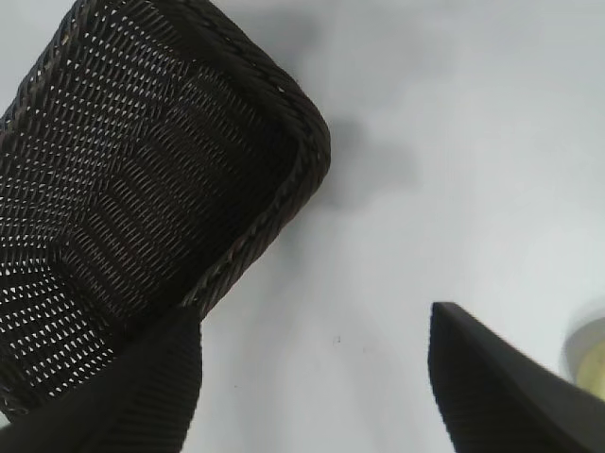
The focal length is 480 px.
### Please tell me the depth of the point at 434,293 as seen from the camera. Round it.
32 cm

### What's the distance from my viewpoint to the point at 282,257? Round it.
36 cm

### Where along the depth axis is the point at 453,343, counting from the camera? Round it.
10 cm

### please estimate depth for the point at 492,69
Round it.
32 cm

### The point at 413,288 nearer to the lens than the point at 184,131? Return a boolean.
true

